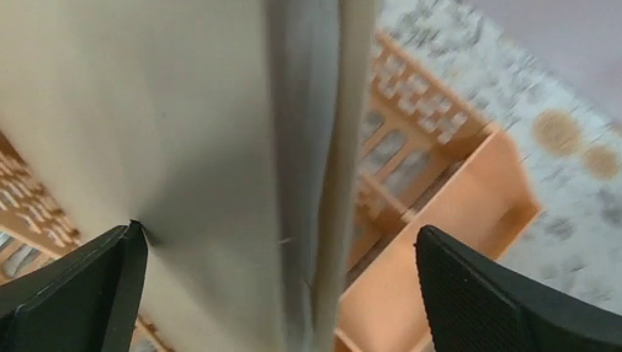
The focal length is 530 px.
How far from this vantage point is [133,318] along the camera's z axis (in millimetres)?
136

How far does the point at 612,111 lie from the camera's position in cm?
43.2

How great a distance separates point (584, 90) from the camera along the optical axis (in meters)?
0.44

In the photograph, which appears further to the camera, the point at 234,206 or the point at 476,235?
the point at 476,235

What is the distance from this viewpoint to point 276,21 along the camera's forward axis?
0.230ft

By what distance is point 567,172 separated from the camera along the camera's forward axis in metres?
0.43

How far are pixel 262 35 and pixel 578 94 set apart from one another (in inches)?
17.38

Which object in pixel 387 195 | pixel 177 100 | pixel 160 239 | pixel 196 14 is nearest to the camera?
pixel 196 14

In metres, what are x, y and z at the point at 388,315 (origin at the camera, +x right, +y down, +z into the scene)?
(0.052, 0.094, 0.361)

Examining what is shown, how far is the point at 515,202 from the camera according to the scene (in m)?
0.40

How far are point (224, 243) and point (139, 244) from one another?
0.096 ft

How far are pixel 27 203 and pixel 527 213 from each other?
0.34 meters

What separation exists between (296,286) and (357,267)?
28.6 cm

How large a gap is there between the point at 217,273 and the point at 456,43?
0.38 metres

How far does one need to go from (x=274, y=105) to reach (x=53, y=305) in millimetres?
52

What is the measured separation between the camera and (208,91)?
0.09 m

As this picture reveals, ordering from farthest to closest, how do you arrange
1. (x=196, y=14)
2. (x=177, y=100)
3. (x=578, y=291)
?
1. (x=578, y=291)
2. (x=177, y=100)
3. (x=196, y=14)

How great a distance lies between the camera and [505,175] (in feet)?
1.24

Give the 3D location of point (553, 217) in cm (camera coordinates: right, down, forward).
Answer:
(18.9, 3.2, 42.2)

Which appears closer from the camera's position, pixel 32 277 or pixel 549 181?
pixel 32 277

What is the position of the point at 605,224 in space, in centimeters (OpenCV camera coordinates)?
(22.8, 3.8, 42.1)

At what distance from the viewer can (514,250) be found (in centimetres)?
41.4

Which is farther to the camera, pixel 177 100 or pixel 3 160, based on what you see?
pixel 3 160
